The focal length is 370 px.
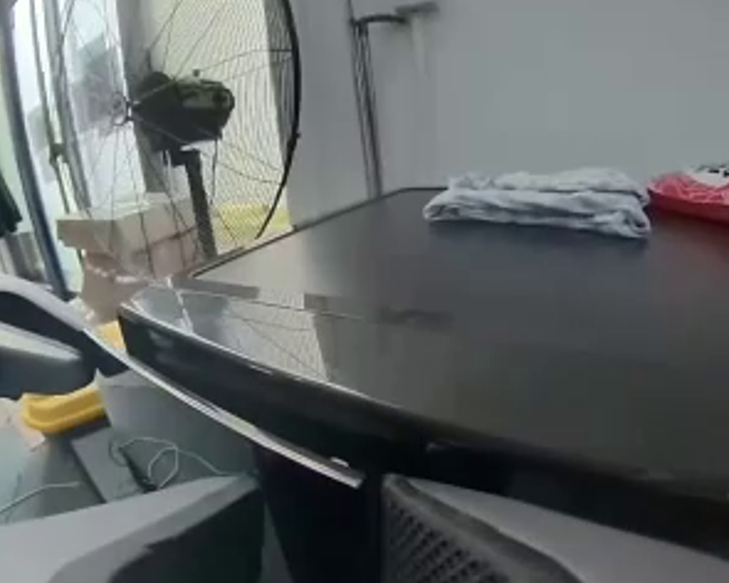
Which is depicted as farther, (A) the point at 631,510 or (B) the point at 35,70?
(B) the point at 35,70

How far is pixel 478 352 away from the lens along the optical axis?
14.3 centimetres

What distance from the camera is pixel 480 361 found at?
135mm

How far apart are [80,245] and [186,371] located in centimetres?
146.1

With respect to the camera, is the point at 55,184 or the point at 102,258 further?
the point at 55,184

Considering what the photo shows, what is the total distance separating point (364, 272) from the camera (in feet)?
0.688

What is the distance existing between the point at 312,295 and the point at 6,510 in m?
1.668

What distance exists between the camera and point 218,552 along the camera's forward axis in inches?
2.82

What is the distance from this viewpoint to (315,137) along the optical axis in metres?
0.879

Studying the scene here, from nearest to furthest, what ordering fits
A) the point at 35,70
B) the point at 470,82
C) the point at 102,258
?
the point at 470,82 < the point at 102,258 < the point at 35,70

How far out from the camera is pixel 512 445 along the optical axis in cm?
9.4

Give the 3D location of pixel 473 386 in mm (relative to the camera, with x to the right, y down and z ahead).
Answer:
(35, 30, 117)

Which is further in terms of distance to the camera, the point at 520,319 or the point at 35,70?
the point at 35,70

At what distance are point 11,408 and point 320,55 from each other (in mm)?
2181

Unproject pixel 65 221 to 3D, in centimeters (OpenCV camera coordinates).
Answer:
(-116.5, -28.1, 118.2)

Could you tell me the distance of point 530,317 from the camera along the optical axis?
153 mm

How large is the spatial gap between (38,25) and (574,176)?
3087 millimetres

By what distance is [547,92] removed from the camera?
0.676 metres

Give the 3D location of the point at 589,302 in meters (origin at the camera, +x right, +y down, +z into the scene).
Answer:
(0.102, 0.005, 0.159)

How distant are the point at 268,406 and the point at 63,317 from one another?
0.174m

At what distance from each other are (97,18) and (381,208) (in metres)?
2.238

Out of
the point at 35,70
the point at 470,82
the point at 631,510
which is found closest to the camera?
the point at 631,510

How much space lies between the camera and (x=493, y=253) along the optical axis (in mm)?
246
